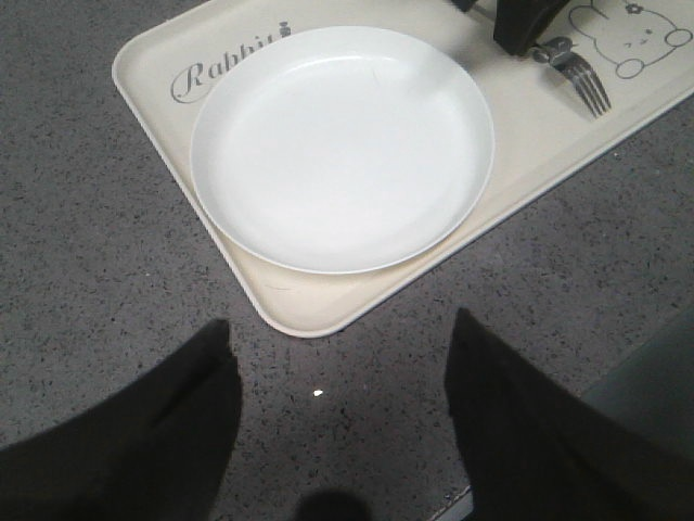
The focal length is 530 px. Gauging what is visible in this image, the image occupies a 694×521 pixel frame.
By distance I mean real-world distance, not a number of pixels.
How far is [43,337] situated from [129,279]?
2.09 inches

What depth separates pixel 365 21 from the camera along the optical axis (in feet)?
1.276

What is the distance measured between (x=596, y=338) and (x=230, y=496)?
196 millimetres

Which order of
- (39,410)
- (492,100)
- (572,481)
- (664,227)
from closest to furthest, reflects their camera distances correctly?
(572,481), (39,410), (664,227), (492,100)

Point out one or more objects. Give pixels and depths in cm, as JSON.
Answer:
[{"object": "fork", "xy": [587, 83], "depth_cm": 33.9}]

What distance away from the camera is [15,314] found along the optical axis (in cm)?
30.3

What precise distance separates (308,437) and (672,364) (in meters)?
0.182

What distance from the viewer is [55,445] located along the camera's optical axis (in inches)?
2.76

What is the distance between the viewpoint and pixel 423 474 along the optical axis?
0.815 ft

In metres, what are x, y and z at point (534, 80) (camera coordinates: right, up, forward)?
(0.122, 0.102, 0.352)

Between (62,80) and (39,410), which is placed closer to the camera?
(39,410)

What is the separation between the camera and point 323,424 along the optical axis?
262 millimetres

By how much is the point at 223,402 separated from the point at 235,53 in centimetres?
32.9

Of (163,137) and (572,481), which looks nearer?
(572,481)

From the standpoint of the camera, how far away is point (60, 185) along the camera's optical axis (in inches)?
13.49

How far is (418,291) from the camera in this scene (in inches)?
11.43

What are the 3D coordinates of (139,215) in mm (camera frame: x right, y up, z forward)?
(-128, 13, 327)

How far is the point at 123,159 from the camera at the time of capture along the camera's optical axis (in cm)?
34.9
